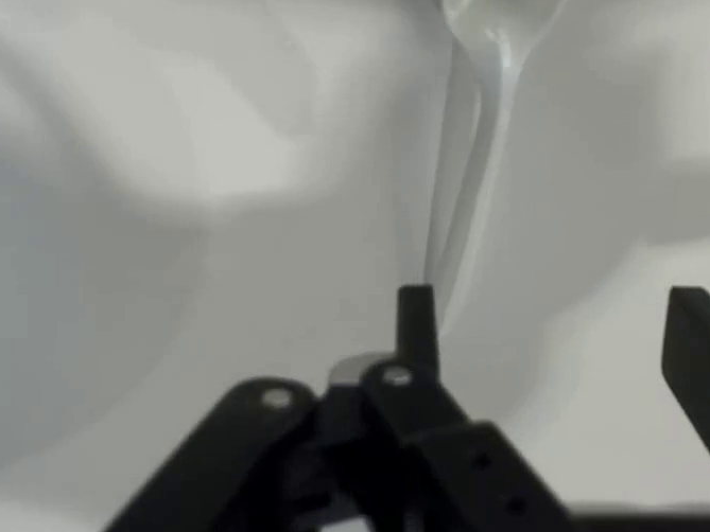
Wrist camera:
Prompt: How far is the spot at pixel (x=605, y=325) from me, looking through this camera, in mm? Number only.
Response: 277

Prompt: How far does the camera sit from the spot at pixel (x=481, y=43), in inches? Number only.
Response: 7.4

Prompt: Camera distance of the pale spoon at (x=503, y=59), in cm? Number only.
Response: 19.4

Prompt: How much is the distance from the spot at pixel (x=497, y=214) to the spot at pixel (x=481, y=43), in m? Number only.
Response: 0.062

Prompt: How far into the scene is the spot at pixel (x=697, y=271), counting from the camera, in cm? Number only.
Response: 27.2

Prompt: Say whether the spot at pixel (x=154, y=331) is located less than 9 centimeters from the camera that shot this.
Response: no

